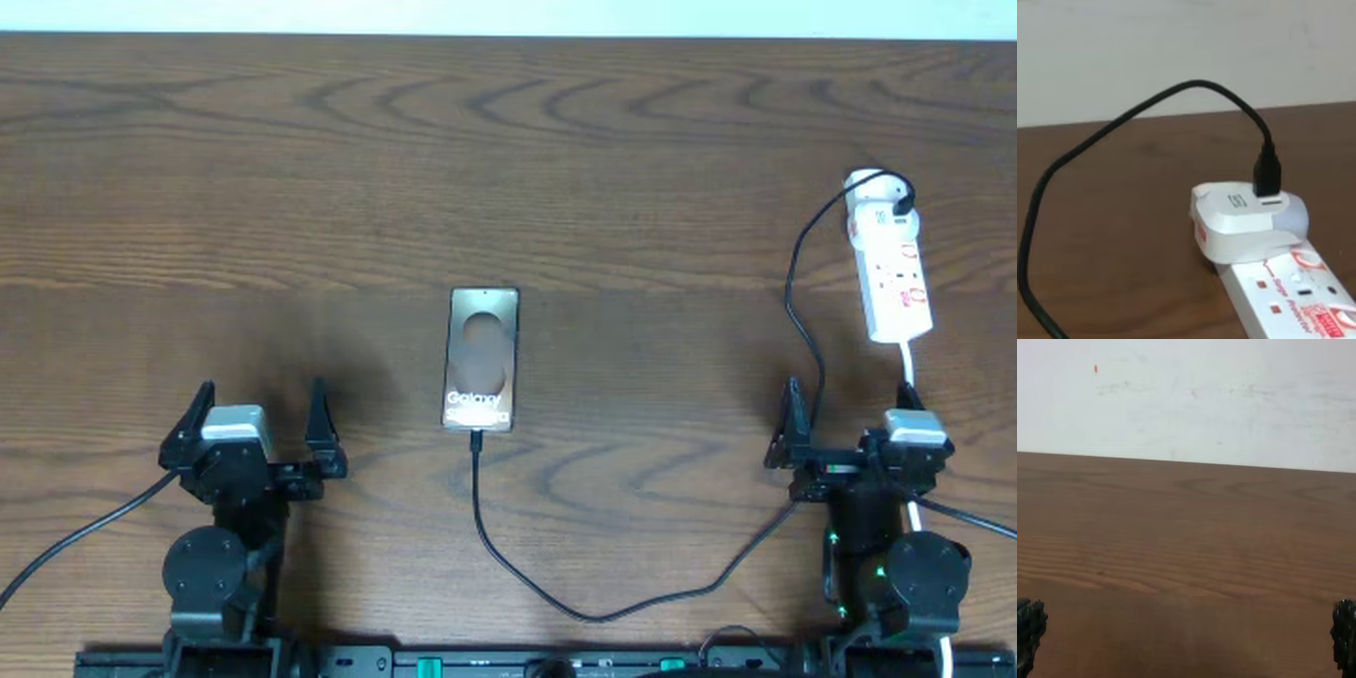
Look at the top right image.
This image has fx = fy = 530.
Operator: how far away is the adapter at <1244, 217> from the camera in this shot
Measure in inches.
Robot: 13.6 inches.
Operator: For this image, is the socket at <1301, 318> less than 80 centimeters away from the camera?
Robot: Yes.
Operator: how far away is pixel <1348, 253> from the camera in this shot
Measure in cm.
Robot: 41.4 centimeters.
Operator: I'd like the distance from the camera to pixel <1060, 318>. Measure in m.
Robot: 0.331 meters.
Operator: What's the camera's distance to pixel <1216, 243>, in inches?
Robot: 13.7 inches.
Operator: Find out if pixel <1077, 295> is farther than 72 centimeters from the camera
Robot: No.
